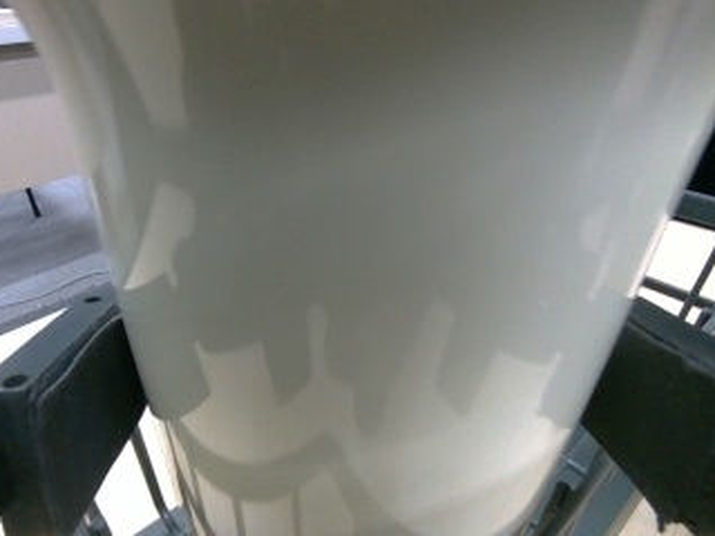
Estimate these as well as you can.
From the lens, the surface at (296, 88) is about 4 cm away.
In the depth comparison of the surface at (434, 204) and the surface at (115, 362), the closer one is the surface at (434, 204).
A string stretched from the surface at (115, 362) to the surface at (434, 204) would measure 6 cm.
